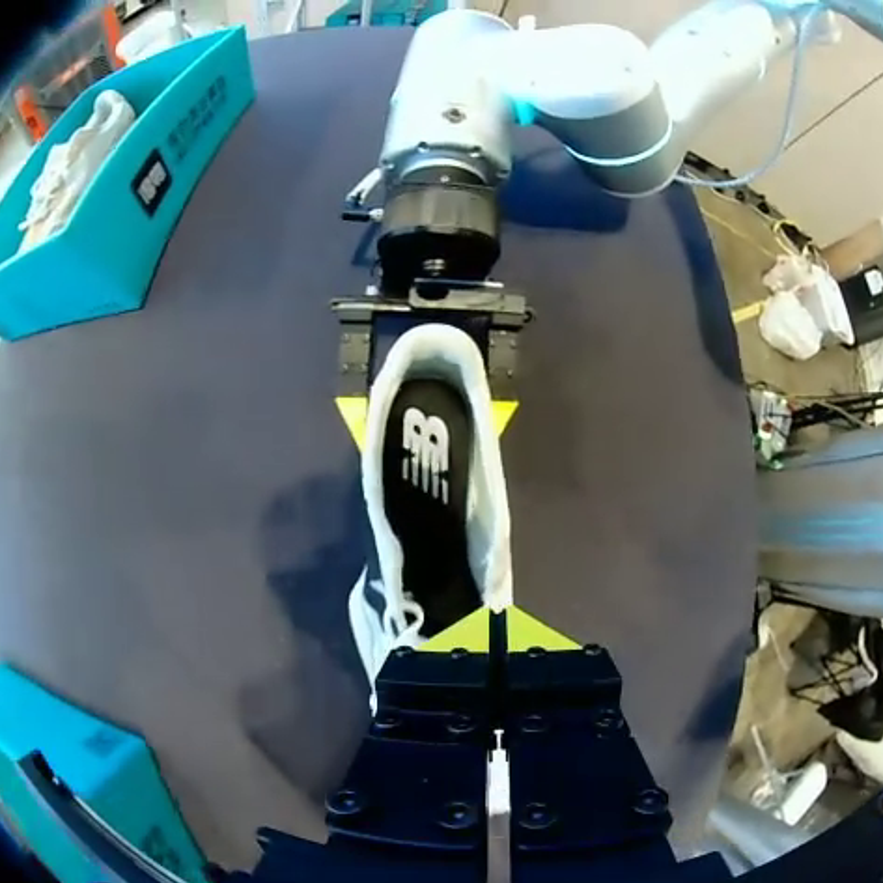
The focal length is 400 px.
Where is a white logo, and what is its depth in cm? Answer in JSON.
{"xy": [426, 437], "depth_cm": 25.1}
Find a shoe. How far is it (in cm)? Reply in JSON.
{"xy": [435, 495], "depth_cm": 25.1}
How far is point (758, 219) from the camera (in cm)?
171.4
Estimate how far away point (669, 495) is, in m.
0.34
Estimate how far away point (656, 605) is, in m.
0.32
